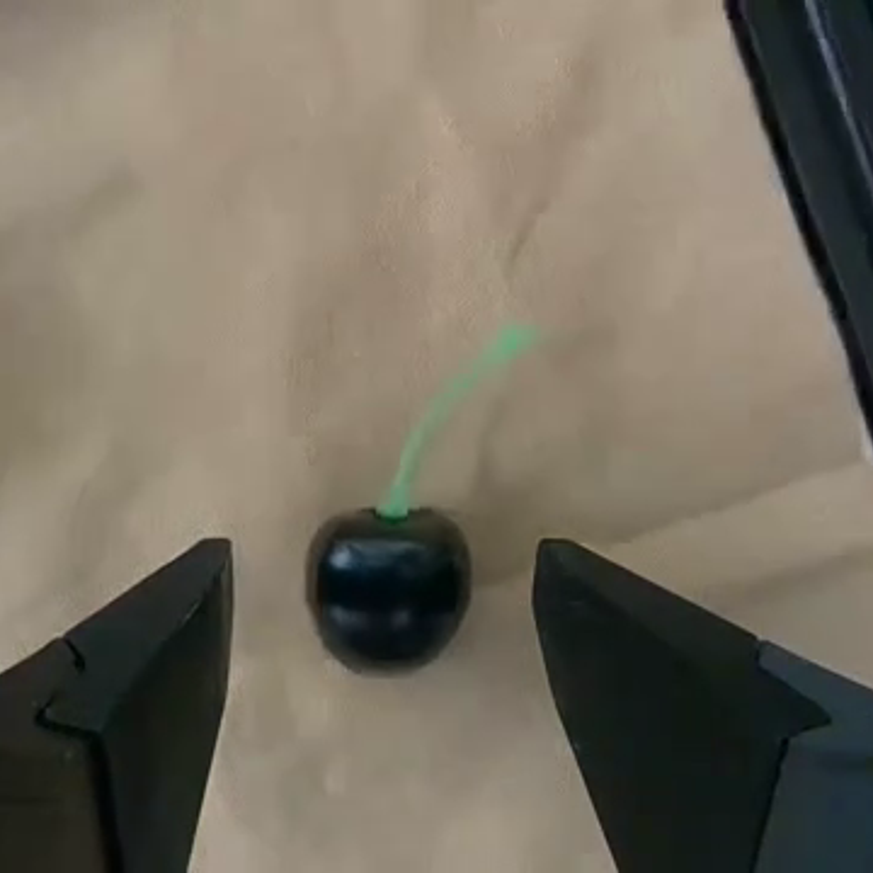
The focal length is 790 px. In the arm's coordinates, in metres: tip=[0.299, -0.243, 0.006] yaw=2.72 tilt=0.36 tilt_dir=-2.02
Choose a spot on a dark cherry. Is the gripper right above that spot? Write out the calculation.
Dark cherry: at (384, 561)
Going straight down, the gripper lands at: (399, 580)
Gap right in the picture ≈ -0.002 m
Gap up in the picture ≈ 0.002 m
Picture right, in the arm's axes = (cos(yaw), sin(yaw)) = (cos(2.72), sin(2.72)) = (-0.912, 0.409)
Picture up, in the arm's axes = (-sin(yaw), cos(yaw)) = (-0.409, -0.912)
Move = gap right · picture right + gap up · picture up = -0.002 · (-0.912, 0.409) + 0.002 · (-0.409, -0.912) = (0.001, -0.003) m
Target = tip + move = (0.299, -0.243) + (0.001, -0.003) = (0.300, -0.246) m
Length of the move = √(0.001² + (-0.003)²) = 0.003 m
Lined up (within 0.02 m)? 0.003 < 0.02, so yes
